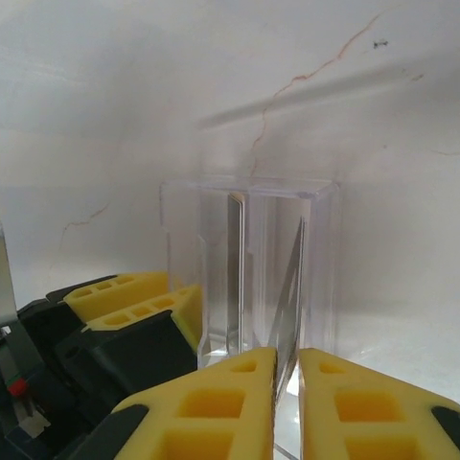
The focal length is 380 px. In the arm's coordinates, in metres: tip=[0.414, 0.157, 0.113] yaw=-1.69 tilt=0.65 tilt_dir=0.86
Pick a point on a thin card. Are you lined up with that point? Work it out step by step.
Thin card: at (290, 297)
Spot straight below the gripper: (398, 281)
Error right in the picture ≈ -0.053 m
Error up in the picture ≈ -0.014 m
Picture right, in the arm's axes = (cos(yaw), sin(yaw)) = (cos(-1.69), sin(-1.69)) = (-0.119, -0.993)
Picture up, in the arm's axes = (-sin(yaw), cos(yaw)) = (0.993, -0.119)
Move = error right * picture right + error up * picture up = -0.053 * (-0.119, -0.993) + (-0.014) * (0.993, -0.119) = (-0.008, 0.054) m
Target = tip + move = (0.414, 0.157) + (-0.008, 0.054) = (0.406, 0.211) m
Distance to move = sqrt((-0.008)^2 + 0.054^2) = 0.055 m
Lined up (within 0.02 m)? 0.055 >= 0.02, so no
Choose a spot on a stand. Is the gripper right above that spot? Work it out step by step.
Stand: at (251, 259)
Spot straight below the gripper: (398, 281)
Error right in the picture ≈ -0.080 m
Error up in the picture ≈ 0.003 m
Picture right, in the arm's axes = (cos(yaw), sin(yaw)) = (cos(-1.69), sin(-1.69)) = (-0.119, -0.993)
Picture up, in the arm's axes = (-sin(yaw), cos(yaw)) = (0.993, -0.119)
Move = error right * picture right + error up * picture up = -0.080 * (-0.119, -0.993) + 0.003 * (0.993, -0.119) = (0.012, 0.079) m
Target = tip + move = (0.414, 0.157) + (0.012, 0.079) = (0.426, 0.236) m
Distance to move = sqrt(0.012^2 + 0.079^2) = 0.080 m
Lined up (within 0.02 m)? 0.080 >= 0.02, so no
